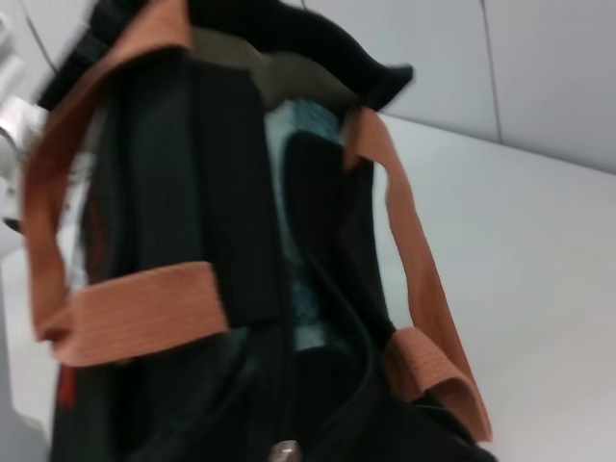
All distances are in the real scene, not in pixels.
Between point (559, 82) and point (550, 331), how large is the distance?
28.0 centimetres

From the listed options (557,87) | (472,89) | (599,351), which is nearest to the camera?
(599,351)

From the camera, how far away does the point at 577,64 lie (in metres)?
0.569

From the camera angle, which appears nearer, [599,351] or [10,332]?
[599,351]

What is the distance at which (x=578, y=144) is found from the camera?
0.617 metres

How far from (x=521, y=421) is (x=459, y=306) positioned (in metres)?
0.125

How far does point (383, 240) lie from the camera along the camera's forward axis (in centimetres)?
61.1

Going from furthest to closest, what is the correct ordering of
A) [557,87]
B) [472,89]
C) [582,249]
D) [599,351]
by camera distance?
[472,89] → [557,87] → [582,249] → [599,351]

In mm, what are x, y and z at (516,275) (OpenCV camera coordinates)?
(178, 38, 516)

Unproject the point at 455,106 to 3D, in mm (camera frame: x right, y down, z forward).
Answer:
(182, -163, 755)

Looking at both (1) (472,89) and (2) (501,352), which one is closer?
(2) (501,352)

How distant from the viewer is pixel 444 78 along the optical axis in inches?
29.46

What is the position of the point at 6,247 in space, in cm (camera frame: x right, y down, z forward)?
(-44.1, 2.2, 84.4)

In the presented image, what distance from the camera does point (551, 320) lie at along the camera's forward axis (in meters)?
0.461

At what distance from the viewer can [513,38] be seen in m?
0.619

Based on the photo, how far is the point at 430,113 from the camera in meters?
0.805

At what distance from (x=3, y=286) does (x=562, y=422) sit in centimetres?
66.0

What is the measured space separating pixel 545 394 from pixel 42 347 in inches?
18.53

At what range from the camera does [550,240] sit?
0.545 metres

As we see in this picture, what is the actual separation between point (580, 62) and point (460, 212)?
0.182m

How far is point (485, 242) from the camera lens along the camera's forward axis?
56.7 centimetres

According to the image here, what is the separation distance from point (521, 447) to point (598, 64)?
0.367 meters
